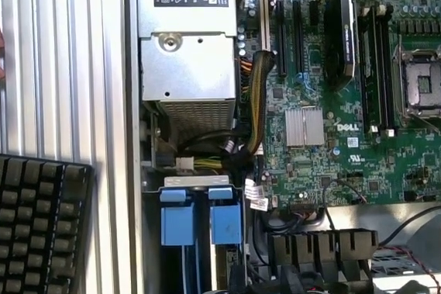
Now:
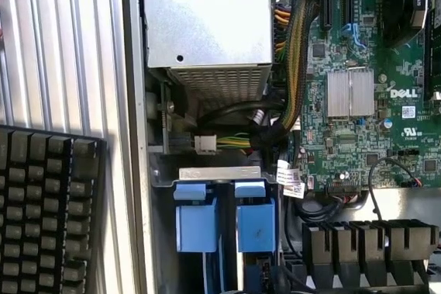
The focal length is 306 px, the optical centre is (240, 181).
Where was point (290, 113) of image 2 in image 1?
[253, 140]
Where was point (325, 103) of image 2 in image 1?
[285, 135]
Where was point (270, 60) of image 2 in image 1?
[234, 96]
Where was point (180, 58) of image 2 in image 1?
[167, 94]
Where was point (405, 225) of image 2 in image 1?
[351, 231]
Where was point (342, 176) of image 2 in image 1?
[301, 195]
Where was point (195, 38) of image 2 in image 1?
[179, 80]
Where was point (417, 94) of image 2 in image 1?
[358, 128]
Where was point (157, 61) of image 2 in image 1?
[150, 96]
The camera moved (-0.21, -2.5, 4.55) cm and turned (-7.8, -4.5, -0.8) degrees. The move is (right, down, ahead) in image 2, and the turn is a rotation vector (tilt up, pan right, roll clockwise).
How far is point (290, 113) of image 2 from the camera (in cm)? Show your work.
In image 1: (253, 140)
Lens distortion: small
Without the rotation = (253, 140) rotated by (7.8, 4.5, 0.8) degrees = (279, 96)
Shift in y = 96 − 113 = -17 px
Pixels from centre = 96 − 181 = -85 px
Depth = (focal length × move down − pixels from centre × move ahead) / shift = (306 × (-2.5) − (-85) × 4.55) / (-17) = (-765 − (-386.75)) / (-17) = -378.25 / (-17) = 22.2 cm
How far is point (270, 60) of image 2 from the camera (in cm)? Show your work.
In image 1: (234, 96)
Lens distortion: small
Without the rotation = (234, 96) rotated by (7.8, 4.5, 0.8) degrees = (260, 49)
Shift in y = 49 − 60 = -11 px
Pixels from centre = 49 − 181 = -132 px
Depth = (focal length × move down − pixels from centre × move ahead) / shift = (306 × (-2.5) − (-132) × 4.55) / (-11) = (-765 − (-600.6)) / (-11) = -164.4 / (-11) = 14.9 cm
